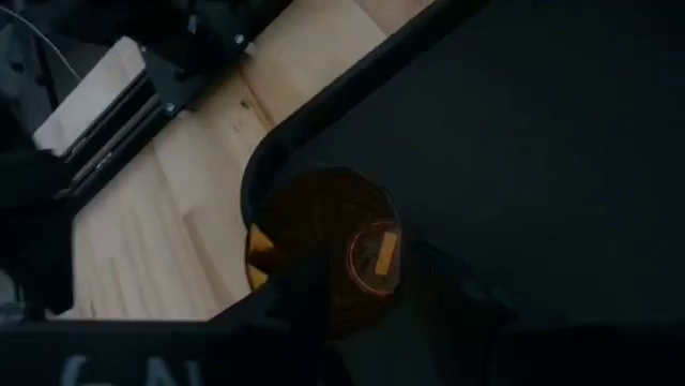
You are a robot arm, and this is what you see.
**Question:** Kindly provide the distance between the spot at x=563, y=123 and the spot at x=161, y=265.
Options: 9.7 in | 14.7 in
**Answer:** 14.7 in

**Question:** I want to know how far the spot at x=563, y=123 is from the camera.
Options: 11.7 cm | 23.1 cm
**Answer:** 23.1 cm

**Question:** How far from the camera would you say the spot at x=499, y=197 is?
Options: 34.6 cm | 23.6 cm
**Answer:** 23.6 cm

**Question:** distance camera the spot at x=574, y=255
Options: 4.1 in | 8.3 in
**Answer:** 8.3 in

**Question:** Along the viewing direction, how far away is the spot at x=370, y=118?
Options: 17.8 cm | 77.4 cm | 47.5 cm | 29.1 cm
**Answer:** 29.1 cm

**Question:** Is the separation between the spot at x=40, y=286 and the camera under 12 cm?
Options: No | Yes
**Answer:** No

